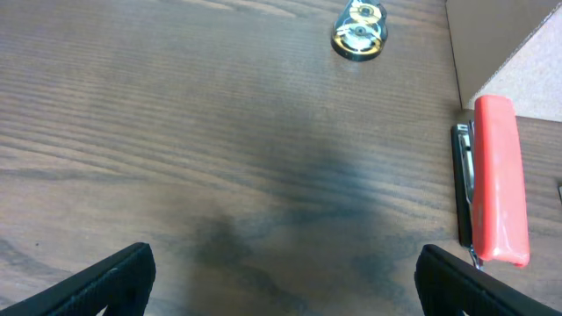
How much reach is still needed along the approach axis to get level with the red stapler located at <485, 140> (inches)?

3.3in ahead.

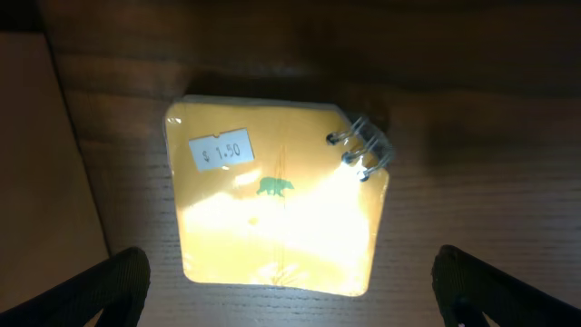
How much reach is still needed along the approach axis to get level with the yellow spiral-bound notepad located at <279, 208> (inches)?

0.8in ahead.

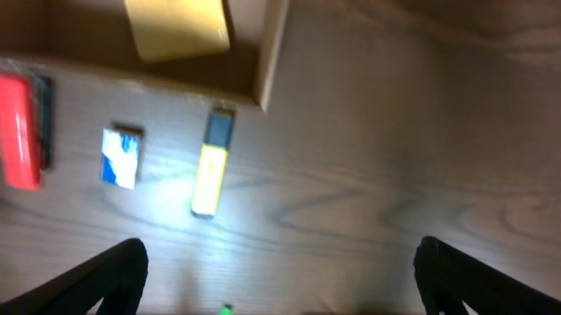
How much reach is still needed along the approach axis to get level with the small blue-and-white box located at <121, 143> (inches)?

6.8in ahead.

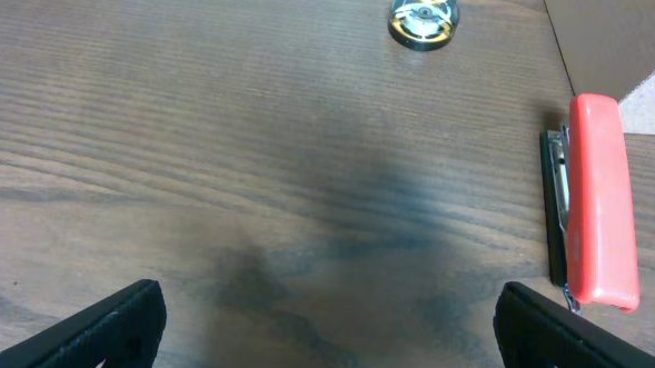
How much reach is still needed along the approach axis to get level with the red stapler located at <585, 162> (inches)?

3.1in ahead.

